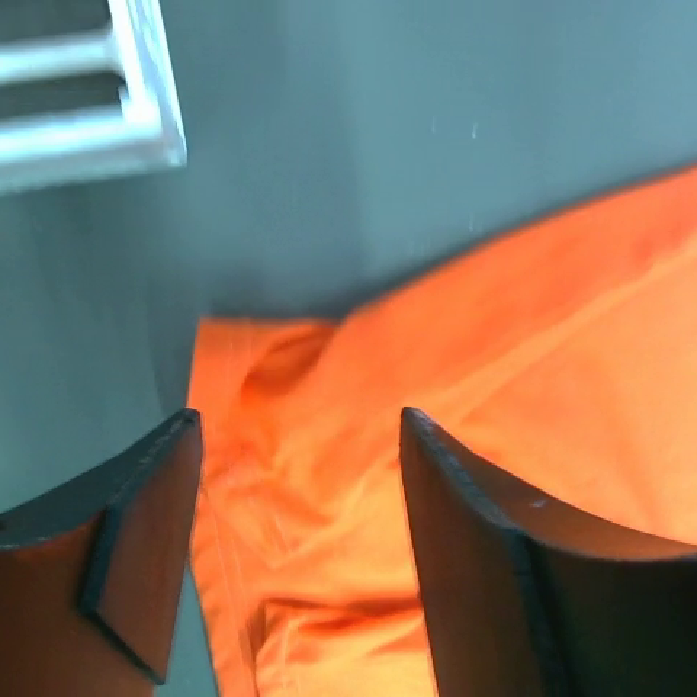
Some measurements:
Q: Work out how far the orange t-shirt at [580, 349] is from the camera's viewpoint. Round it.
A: 9 inches
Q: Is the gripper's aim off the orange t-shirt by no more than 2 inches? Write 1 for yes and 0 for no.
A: 0
